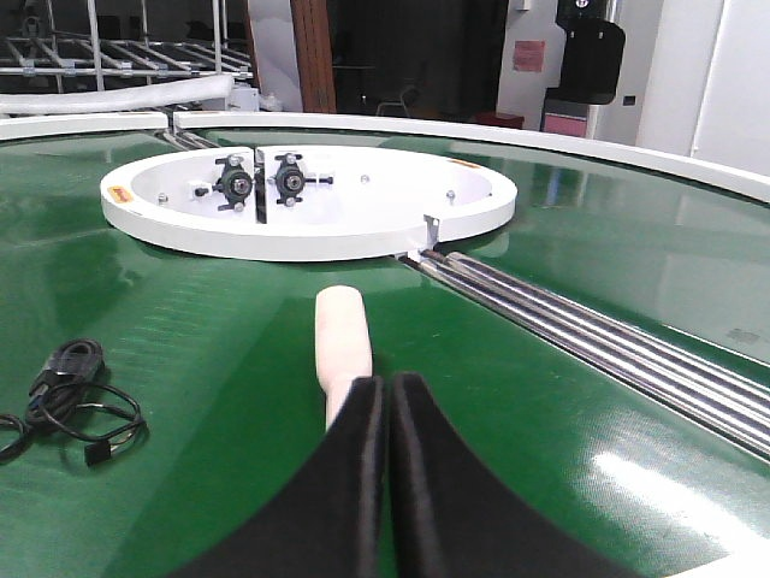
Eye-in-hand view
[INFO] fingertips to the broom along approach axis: 10.2in
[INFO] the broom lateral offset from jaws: left: 1.0in
